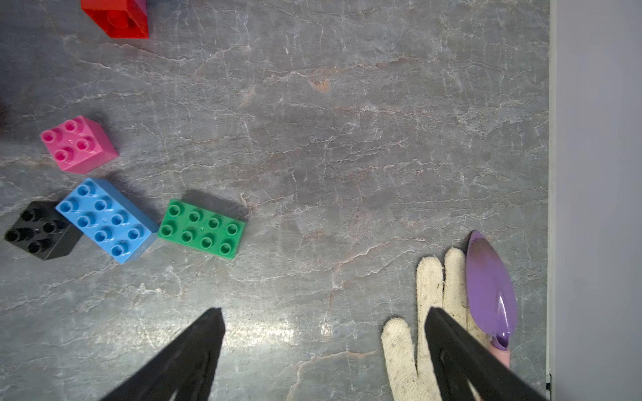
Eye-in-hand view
- What's the span of the green oblong brick along its longest direction, in centimetres? Format: JSON
- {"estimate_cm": 6.5}
- Estimate how far from the lens the green oblong brick is. In centimetres, please. Format: JSON
- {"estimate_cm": 19.1}
